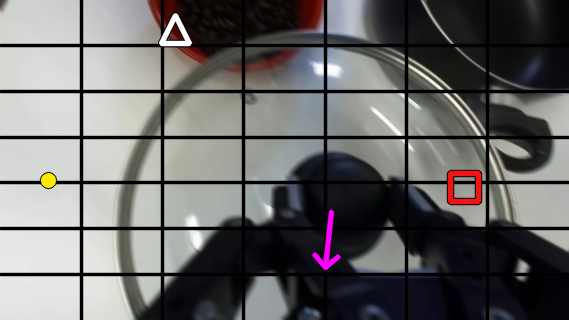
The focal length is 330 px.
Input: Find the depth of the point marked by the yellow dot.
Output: That's 31.1 centimetres.
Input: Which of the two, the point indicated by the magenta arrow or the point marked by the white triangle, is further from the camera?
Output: That's the point marked by the white triangle.
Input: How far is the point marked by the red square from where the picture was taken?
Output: 22.5 centimetres from the camera.
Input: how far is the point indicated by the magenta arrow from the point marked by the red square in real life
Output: It's about 17.4 centimetres.
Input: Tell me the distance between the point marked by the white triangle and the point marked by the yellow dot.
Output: That's roughly 18.8 centimetres.
